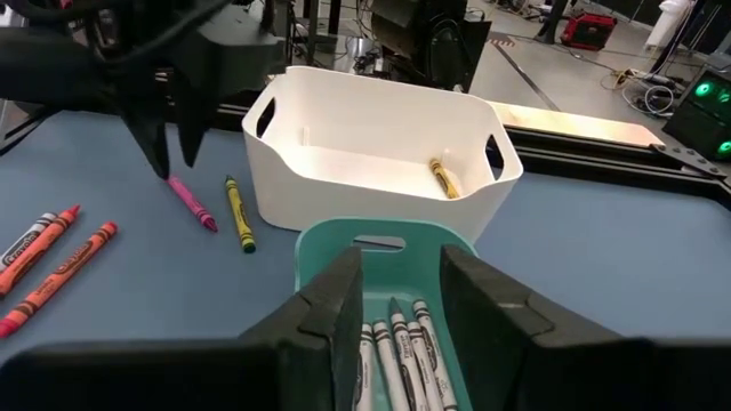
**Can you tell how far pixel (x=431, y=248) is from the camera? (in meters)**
0.233 m

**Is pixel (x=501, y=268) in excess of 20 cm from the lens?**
yes

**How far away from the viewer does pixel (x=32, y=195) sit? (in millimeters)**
277 mm

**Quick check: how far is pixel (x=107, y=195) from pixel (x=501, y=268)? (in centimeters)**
31.5 cm

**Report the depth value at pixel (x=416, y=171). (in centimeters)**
37.6 cm

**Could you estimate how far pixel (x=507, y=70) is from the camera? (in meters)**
3.307 m

